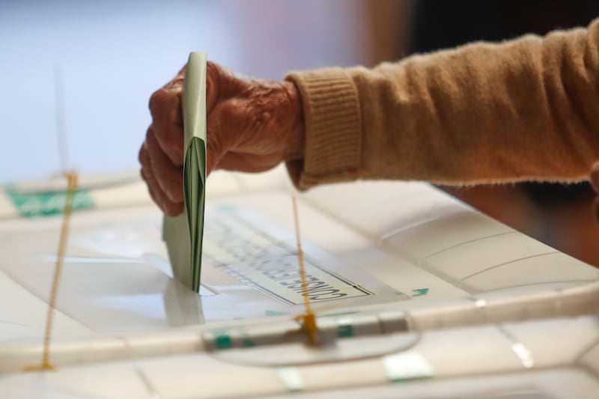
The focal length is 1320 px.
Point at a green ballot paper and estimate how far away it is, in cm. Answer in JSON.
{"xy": [194, 180], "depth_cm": 80.4}
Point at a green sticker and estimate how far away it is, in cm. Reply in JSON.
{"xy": [48, 202], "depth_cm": 105.6}
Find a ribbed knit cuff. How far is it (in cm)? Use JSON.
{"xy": [327, 128], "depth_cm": 96.6}
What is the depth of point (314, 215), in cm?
100.6
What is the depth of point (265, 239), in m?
0.955
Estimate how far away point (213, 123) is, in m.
0.925
